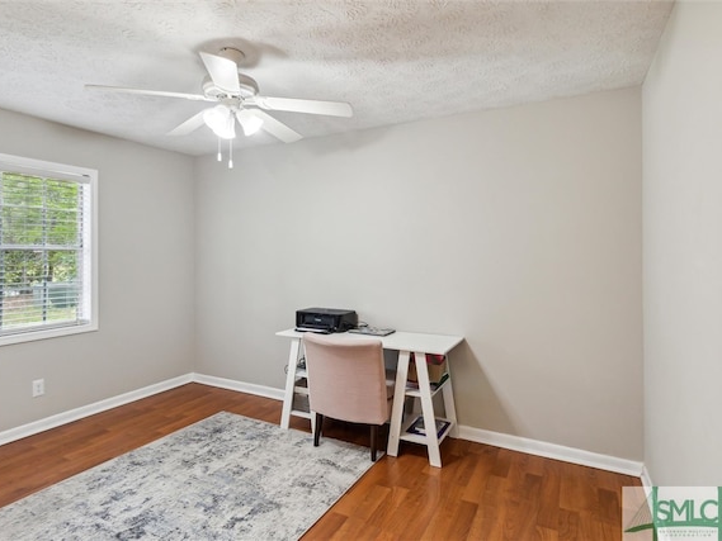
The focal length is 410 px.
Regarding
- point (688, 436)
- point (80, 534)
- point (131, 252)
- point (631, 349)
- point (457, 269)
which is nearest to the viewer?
point (688, 436)

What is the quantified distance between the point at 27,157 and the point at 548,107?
3776 millimetres

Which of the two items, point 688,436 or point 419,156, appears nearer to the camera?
point 688,436

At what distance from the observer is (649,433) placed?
245 centimetres

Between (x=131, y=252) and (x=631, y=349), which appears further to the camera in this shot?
(x=131, y=252)

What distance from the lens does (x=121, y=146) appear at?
368 cm

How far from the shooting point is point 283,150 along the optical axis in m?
3.85

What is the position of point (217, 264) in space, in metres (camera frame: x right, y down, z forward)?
(-1.50, -0.07, 4.27)

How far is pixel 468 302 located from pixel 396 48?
5.85ft

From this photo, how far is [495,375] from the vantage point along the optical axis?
3.02 m

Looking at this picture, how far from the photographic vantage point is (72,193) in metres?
3.37

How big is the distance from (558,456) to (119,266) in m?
3.86

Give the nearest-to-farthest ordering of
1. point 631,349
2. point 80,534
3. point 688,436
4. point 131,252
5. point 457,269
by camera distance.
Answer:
point 688,436
point 80,534
point 631,349
point 457,269
point 131,252

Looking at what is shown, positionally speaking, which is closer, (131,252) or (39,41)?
(39,41)

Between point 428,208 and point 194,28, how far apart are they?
196 cm

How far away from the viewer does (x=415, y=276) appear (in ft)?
10.8

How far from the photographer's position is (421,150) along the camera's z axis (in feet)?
10.6

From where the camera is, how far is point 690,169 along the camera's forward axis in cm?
158

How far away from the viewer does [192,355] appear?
4429 millimetres

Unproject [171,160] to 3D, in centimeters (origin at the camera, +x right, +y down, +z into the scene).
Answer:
(-193, -112, 414)

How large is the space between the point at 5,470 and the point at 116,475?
750 millimetres

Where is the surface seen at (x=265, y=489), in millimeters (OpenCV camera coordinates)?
(-552, 1269, 2374)

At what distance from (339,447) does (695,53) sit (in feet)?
9.17
